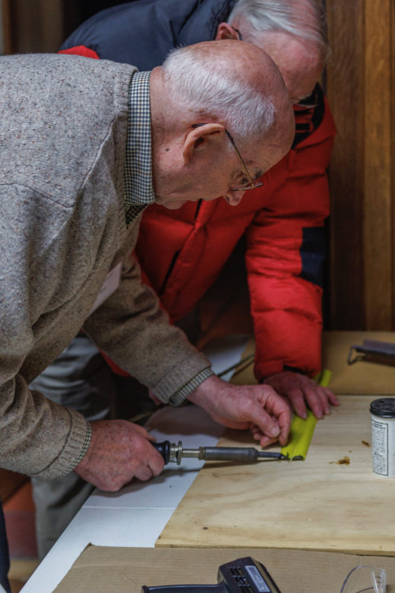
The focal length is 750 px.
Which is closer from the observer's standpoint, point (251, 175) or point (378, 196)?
point (251, 175)

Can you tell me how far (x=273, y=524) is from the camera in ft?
3.35

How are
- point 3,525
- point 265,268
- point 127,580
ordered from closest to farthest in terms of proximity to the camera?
point 127,580
point 3,525
point 265,268

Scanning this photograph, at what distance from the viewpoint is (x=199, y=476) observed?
3.92 feet

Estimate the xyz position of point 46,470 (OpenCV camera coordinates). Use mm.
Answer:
(-217, 250, 1095)

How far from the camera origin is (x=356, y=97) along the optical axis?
1.95m

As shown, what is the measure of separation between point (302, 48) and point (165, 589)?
997mm

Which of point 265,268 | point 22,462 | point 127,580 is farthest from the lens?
point 265,268

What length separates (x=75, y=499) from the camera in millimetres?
1982

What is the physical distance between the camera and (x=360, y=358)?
1.75 m

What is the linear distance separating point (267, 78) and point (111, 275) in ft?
1.44

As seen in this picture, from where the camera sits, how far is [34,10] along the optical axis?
2.27m

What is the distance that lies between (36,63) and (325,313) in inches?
51.6

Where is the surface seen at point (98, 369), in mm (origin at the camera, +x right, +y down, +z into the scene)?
(-250, 184, 1919)

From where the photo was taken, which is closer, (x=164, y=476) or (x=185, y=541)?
(x=185, y=541)

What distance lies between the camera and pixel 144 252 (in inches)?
64.5

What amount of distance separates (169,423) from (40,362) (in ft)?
1.11

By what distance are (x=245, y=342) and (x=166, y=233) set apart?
49 centimetres

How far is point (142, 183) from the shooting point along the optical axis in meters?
1.09

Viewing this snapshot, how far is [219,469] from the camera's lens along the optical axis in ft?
3.97

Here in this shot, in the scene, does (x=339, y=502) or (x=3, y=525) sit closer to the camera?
(x=339, y=502)

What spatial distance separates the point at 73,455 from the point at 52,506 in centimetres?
97

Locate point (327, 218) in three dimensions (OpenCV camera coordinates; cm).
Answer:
(36, -22, 205)
